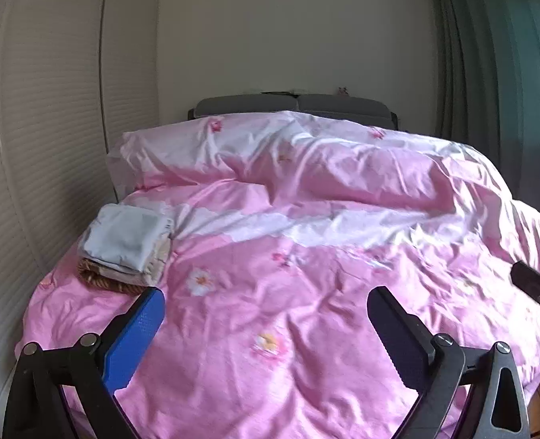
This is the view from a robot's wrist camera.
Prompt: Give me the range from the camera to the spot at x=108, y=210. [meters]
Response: 0.468 meters

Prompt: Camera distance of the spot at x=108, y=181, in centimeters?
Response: 152.2 centimeters

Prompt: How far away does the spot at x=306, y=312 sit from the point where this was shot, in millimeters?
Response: 396 millimeters

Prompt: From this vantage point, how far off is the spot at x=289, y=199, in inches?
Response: 28.9 inches

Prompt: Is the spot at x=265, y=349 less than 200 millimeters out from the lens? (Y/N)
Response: N

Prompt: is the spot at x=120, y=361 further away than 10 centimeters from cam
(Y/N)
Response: N

